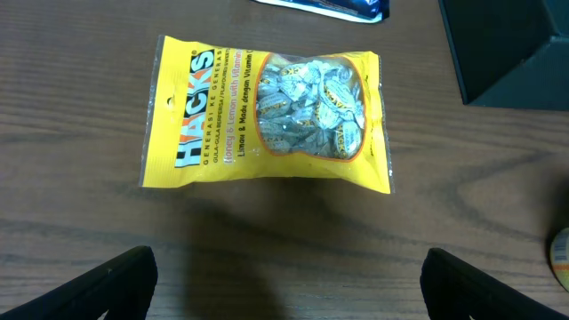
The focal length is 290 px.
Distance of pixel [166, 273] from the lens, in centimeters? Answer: I'd say 18.0 cm.
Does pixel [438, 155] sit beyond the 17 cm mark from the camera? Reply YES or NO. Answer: YES
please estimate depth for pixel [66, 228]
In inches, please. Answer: Pixel [66, 228] sits about 7.2 in away.
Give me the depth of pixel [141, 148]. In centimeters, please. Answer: 20.7 cm.
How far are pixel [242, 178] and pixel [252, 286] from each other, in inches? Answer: About 2.7 in, straight-line.
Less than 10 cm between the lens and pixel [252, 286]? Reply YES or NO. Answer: NO
